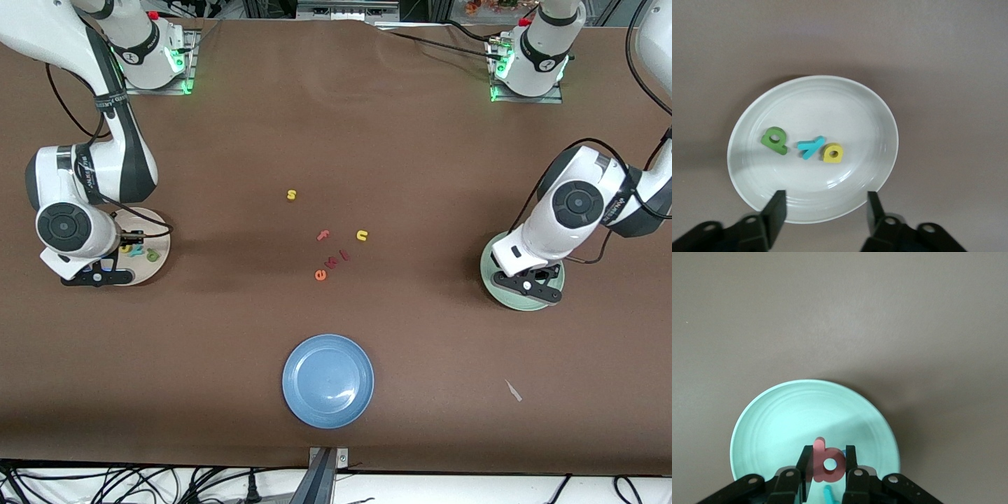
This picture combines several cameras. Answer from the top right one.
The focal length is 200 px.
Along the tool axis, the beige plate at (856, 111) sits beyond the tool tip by 8.8 cm.
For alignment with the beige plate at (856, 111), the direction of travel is right.
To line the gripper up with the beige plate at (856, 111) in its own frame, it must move 6.9 cm up.
